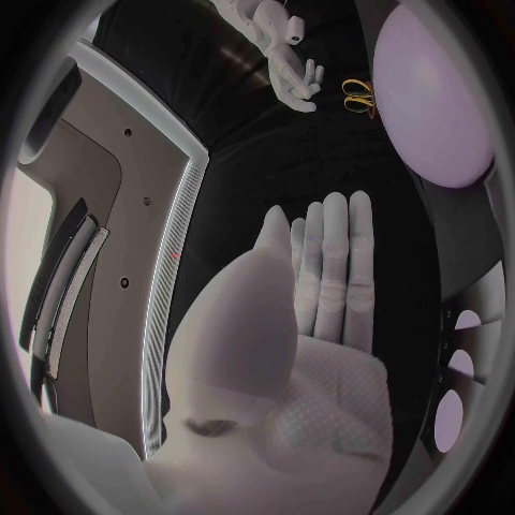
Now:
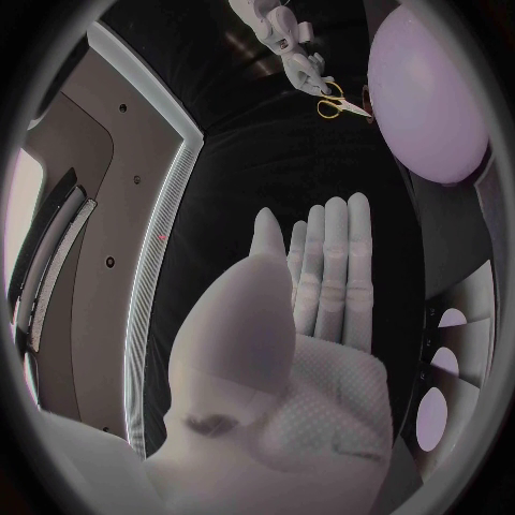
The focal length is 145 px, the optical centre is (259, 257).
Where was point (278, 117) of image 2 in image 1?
[281, 126]
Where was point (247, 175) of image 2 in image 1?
[255, 188]
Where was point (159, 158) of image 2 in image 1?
[167, 178]
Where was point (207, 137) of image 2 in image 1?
[212, 153]
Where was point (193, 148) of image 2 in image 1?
[199, 165]
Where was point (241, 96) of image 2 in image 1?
[243, 109]
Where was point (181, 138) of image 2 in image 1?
[187, 157]
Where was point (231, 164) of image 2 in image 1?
[238, 178]
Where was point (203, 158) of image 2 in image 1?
[210, 174]
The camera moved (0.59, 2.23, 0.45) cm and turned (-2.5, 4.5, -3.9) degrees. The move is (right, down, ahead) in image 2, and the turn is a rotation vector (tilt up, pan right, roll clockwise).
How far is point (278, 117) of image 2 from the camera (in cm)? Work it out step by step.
In image 1: (281, 126)
Lens distortion: too large to triangulate
Estimated depth: about 99.0 cm
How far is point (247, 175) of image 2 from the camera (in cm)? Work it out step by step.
In image 1: (255, 188)
Lens distortion: too large to triangulate
Estimated depth: about 97.8 cm
